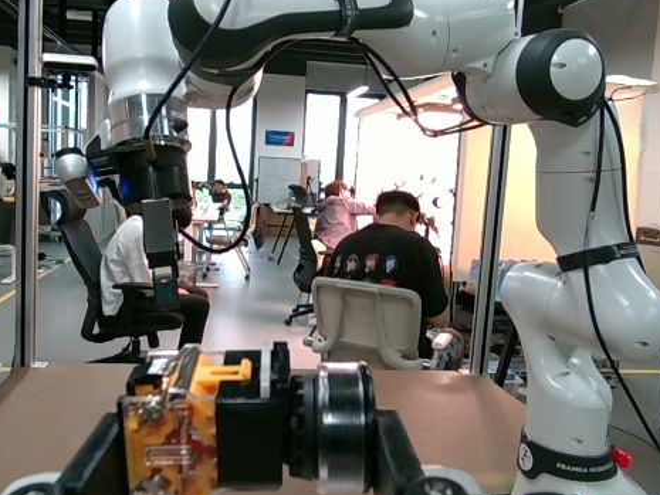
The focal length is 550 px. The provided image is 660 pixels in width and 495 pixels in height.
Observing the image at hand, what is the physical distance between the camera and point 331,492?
0.507 feet

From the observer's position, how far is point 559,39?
2.172 ft

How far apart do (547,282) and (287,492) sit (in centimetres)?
53.2

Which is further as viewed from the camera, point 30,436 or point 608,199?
point 30,436

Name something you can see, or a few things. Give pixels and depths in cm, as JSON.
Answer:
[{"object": "orange switch", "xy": [242, 426], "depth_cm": 14.5}]

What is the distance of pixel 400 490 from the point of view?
120 millimetres

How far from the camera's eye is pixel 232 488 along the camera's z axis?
14.9 cm

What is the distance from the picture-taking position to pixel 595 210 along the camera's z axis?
0.744 m

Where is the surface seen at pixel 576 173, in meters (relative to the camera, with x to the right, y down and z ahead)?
(0.322, -0.097, 0.742)

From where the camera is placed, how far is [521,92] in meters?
0.679

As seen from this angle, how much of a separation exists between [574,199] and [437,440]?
2.028 ft

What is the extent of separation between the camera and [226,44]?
21.52 inches

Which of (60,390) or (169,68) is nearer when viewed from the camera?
(169,68)

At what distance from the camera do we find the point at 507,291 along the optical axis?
89.5cm

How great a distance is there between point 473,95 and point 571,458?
0.537 m

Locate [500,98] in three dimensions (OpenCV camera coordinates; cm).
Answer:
(21.5, -19.0, 70.8)

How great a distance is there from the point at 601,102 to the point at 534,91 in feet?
0.347

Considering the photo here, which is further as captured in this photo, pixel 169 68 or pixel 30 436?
pixel 30 436
